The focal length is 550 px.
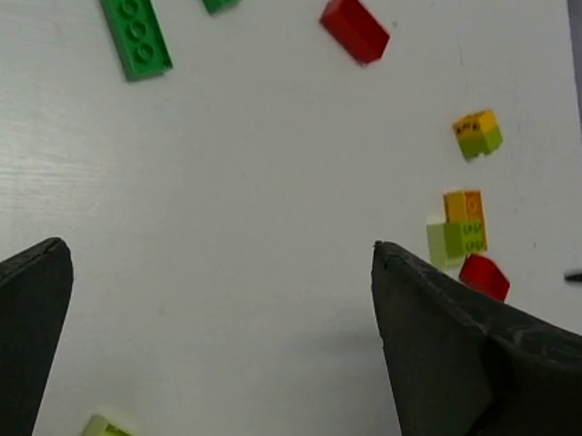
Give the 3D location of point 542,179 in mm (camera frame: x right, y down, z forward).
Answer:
(313, -49, 711)

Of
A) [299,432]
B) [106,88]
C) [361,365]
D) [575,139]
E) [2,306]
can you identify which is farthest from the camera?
[575,139]

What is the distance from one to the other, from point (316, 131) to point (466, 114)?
230 mm

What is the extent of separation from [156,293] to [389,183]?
0.848 ft

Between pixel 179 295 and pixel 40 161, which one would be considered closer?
pixel 40 161

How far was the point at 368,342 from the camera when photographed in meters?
0.488

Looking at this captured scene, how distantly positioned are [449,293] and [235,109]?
336mm

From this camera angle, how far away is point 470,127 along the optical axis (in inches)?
23.23

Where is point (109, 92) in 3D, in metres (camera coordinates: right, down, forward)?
(-0.123, -0.085, 0.355)

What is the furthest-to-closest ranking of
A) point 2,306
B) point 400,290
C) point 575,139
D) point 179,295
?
point 575,139
point 179,295
point 400,290
point 2,306

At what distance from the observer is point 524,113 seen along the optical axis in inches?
27.61

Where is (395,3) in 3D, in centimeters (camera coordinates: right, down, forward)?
(10.6, -22.0, 55.8)

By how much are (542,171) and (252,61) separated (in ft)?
1.476

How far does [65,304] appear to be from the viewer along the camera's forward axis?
142mm

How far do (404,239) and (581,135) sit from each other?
0.419 metres

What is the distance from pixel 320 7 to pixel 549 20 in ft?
1.456

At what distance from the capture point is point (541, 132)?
0.722 m

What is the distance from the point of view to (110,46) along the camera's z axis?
0.358 meters

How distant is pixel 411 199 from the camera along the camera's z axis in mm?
544

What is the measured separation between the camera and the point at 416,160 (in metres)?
0.555

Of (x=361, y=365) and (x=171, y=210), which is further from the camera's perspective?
(x=361, y=365)

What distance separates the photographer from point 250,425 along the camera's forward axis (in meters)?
0.404
